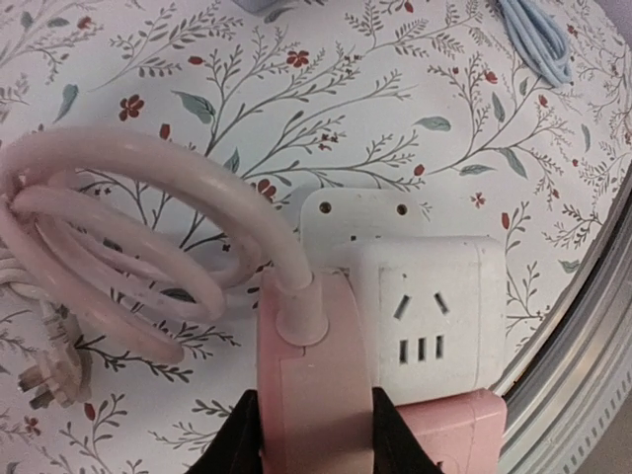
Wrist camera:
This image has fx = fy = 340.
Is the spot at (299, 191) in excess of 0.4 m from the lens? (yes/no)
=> No.
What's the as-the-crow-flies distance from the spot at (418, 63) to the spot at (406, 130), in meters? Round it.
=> About 0.05 m.
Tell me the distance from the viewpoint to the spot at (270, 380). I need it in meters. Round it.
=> About 0.08 m.
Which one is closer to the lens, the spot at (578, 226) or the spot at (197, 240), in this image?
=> The spot at (197, 240).
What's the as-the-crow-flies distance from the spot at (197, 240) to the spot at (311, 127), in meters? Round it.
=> About 0.09 m.
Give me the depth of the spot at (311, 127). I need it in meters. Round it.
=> About 0.18 m.
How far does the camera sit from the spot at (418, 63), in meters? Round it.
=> About 0.20 m.
